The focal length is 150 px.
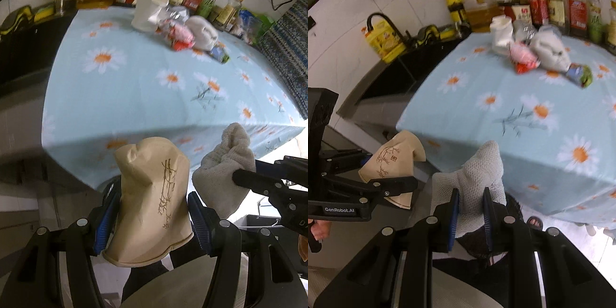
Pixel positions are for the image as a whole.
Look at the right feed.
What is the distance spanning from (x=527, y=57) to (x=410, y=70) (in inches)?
25.71

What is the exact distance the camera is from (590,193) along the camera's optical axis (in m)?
0.143

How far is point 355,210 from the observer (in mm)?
86

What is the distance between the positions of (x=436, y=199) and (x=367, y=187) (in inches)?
2.69

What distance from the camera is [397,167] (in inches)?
5.90

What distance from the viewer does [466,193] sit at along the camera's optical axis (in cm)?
12.1

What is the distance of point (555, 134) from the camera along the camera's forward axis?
0.147m

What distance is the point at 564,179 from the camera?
0.490ft

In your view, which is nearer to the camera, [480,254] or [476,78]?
[476,78]

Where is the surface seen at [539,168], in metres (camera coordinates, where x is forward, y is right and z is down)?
(0.156, 0.093, 0.017)

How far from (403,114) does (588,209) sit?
1.461 ft

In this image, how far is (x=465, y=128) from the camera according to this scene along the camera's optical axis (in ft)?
0.642

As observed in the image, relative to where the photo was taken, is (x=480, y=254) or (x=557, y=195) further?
(x=480, y=254)

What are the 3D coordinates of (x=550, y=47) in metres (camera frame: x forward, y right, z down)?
(0.140, 0.126, -0.158)

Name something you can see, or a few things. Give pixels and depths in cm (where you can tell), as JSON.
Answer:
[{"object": "light blue daisy cloth", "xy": [518, 106], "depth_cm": 18.2}, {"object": "green packet", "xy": [579, 74], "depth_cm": 14.6}, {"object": "yellow jug", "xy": [385, 42]}, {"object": "crumpled white paper towel", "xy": [480, 171], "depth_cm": 12.0}]

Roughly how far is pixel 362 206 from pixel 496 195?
116 millimetres

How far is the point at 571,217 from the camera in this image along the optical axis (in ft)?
1.138

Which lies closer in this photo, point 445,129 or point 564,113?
point 564,113
